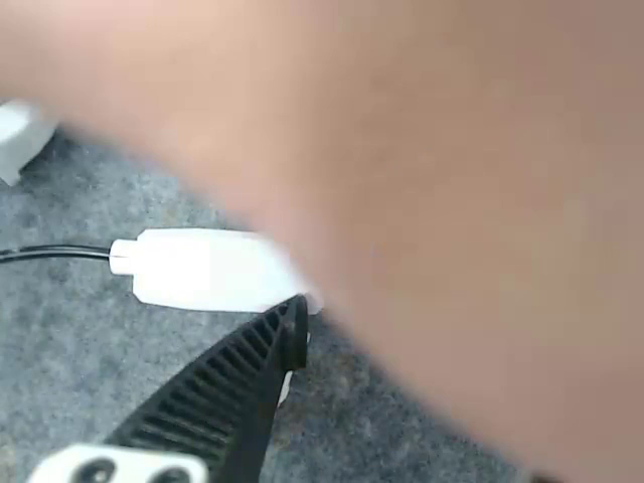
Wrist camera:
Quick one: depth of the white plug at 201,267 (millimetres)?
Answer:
I'd say 137 mm.
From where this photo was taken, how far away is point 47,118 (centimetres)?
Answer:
Its depth is about 13.6 cm.
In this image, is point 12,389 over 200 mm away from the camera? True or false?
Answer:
false
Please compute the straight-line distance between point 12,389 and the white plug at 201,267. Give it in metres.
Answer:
Estimated: 0.063 m.
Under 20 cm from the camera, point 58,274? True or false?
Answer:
true
